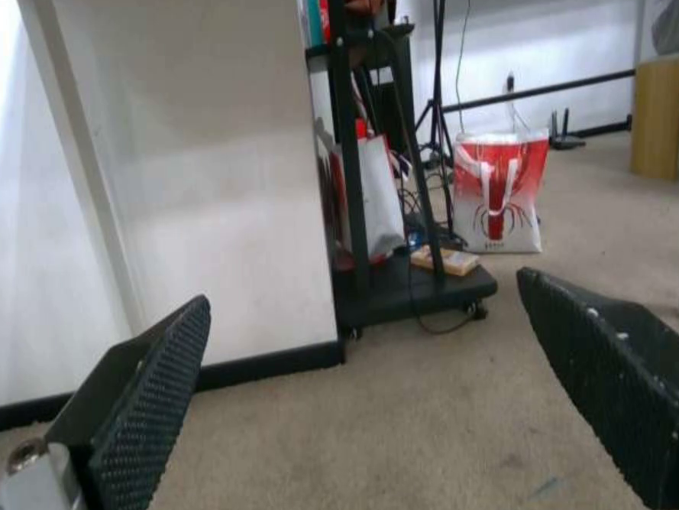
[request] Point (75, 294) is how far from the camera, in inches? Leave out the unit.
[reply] 32.8
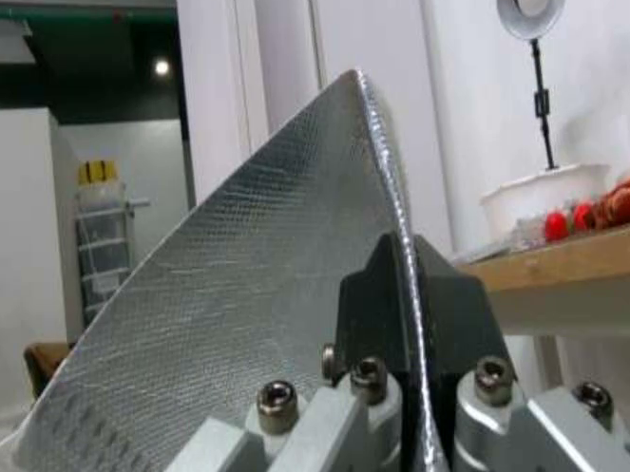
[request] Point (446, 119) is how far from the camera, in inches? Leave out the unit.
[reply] 60.5
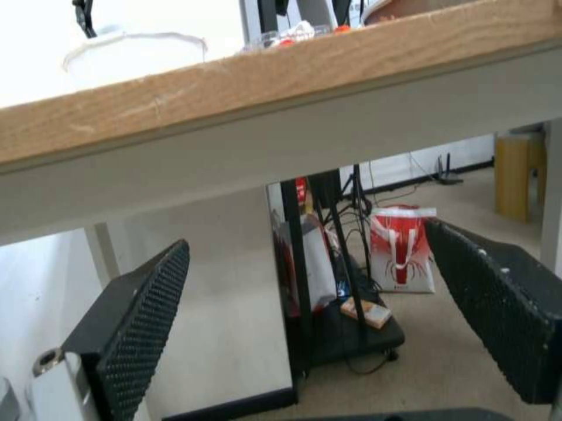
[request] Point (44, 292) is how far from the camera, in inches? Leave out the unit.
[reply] 32.7
